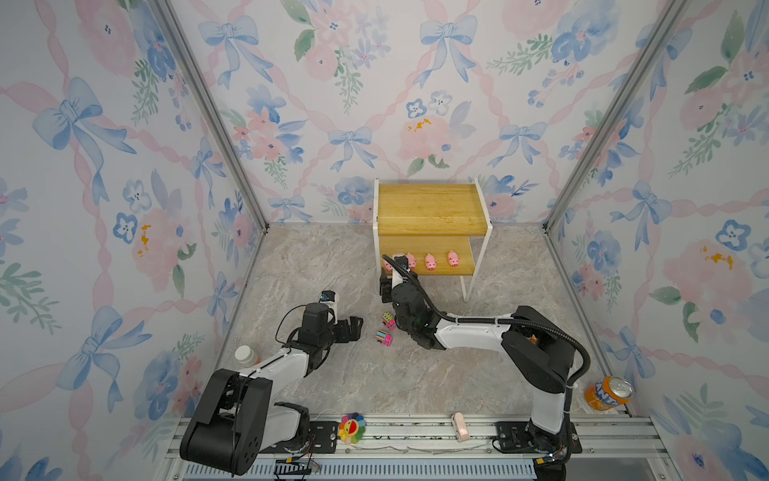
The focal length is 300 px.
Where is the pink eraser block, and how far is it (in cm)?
(464, 435), 74.1 cm
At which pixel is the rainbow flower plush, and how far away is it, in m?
(352, 427), 0.763 m
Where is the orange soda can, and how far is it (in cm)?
(612, 391), 72.2 cm
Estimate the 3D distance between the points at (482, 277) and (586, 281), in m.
0.357
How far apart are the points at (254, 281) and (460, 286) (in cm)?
72.9
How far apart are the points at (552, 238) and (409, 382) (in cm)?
85.2
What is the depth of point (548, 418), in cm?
61.2
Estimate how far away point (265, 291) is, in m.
1.032
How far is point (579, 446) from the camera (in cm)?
74.1
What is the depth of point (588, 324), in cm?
100.6
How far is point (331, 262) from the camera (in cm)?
110.8
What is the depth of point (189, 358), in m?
0.810
